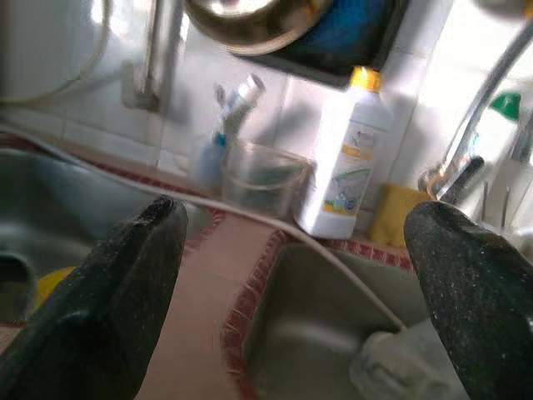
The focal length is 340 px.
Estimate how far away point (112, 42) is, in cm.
55.3
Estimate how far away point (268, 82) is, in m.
0.521
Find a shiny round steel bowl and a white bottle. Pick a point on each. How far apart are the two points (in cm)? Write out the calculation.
Shiny round steel bowl: at (248, 27), depth ≈ 44.8 cm
White bottle: at (356, 120), depth ≈ 41.3 cm
Offset in the image plane ≈ 18.9 cm
Depth offset = 44.8 − 41.3 = 3.5 cm
Distance = √(offset in the image plane² + depth offset²) = √(18.9² + 3.5²) = 19.2 cm
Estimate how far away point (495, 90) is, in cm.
42.7
